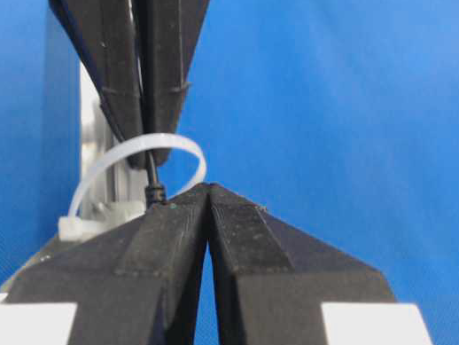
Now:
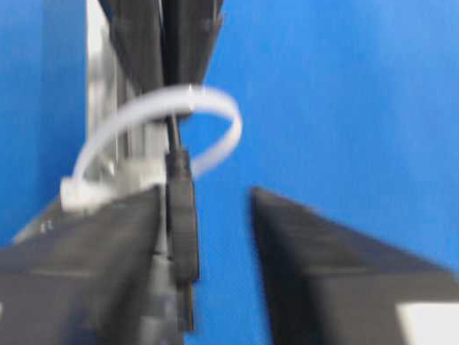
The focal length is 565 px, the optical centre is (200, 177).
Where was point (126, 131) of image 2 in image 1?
[113, 178]
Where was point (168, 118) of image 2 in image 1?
[147, 159]
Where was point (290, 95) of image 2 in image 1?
[251, 153]
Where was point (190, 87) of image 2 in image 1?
[164, 133]
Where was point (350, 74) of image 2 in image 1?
[301, 136]
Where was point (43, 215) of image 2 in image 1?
[43, 250]
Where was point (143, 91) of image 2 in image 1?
[126, 139]
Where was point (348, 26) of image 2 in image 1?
[299, 97]
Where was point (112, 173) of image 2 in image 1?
[102, 210]
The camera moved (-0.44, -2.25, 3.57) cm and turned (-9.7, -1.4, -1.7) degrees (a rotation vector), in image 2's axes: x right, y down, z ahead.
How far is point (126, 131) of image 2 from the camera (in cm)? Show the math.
In image 1: (113, 178)
Lens distortion: small
Corrected for the turn = (113, 178) rotated by (9.7, 1.4, 1.7) degrees = (127, 79)
Parallax in y = 79 - 131 = -52 px
Pixels from centre = 79 - 177 = -98 px
Depth = (focal length × move down - pixels from centre × move ahead) / parallax = (565 × (-2.25) - (-98) × 3.57) / (-52) = (-1271.25 - (-349.86)) / (-52) = -921.39 / (-52) = 17.7 cm
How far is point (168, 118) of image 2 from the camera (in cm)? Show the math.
In image 1: (147, 159)
Lens distortion: small
Corrected for the turn = (147, 159) rotated by (9.7, 1.4, 1.7) degrees = (162, 61)
Parallax in y = 61 - 118 = -57 px
Pixels from centre = 61 - 177 = -116 px
Depth = (focal length × move down - pixels from centre × move ahead) / parallax = (565 × (-2.25) - (-116) × 3.57) / (-57) = (-1271.25 - (-414.12)) / (-57) = -857.13 / (-57) = 15.0 cm
